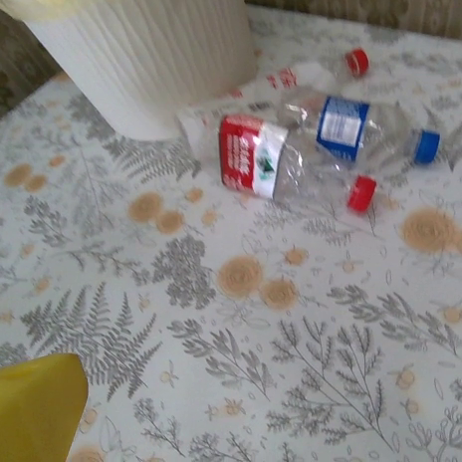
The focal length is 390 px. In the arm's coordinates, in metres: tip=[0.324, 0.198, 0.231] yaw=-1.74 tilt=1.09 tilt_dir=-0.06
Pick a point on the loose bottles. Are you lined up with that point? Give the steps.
Loose bottles: at (292, 148)
Going straight down, the gripper lands at: (339, 459)
Error right in the picture ~ -0.013 m
Error up in the picture ~ 0.237 m
Picture right, in the arm's axes = (cos(yaw), sin(yaw)) = (cos(-1.74), sin(-1.74)) = (-0.168, -0.986)
Picture up, in the arm's axes = (-sin(yaw), cos(yaw)) = (0.986, -0.168)
Move = error right * picture right + error up * picture up = -0.013 * (-0.168, -0.986) + 0.237 * (0.986, -0.168) = (0.236, -0.027) m
Target = tip + move = (0.324, 0.198) + (0.236, -0.027) = (0.560, 0.171) m
Length of the move = sqrt(0.236**2 + (-0.027)**2) = 0.238 m
Lined up (within 0.02 m)? 0.238 >= 0.02, so no
